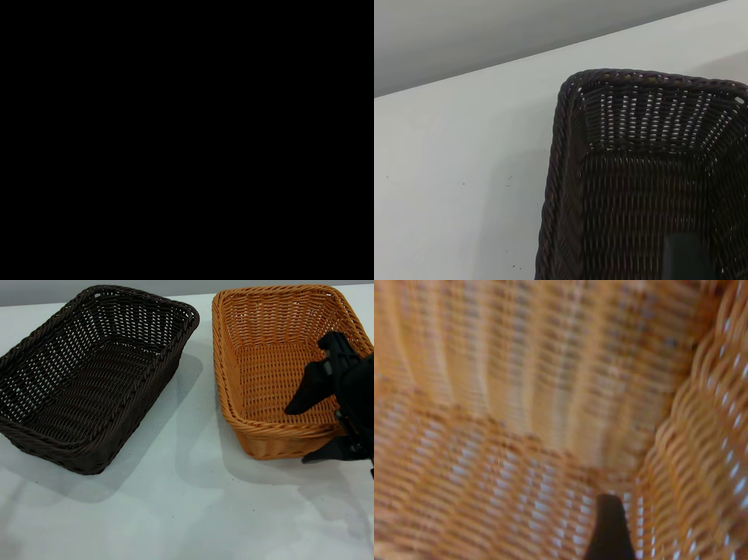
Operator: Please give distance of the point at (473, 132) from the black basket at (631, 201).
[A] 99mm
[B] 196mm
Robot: [B] 196mm
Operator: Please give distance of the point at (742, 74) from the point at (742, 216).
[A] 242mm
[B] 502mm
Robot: [A] 242mm
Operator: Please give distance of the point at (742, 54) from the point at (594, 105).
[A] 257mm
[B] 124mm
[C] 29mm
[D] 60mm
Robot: [A] 257mm
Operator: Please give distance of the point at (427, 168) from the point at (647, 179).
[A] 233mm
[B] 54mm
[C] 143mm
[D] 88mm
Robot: [A] 233mm
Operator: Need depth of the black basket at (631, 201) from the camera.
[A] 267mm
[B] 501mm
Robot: [B] 501mm
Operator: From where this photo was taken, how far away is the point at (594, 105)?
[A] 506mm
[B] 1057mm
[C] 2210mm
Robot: [A] 506mm
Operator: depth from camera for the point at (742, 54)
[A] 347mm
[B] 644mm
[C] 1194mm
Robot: [B] 644mm
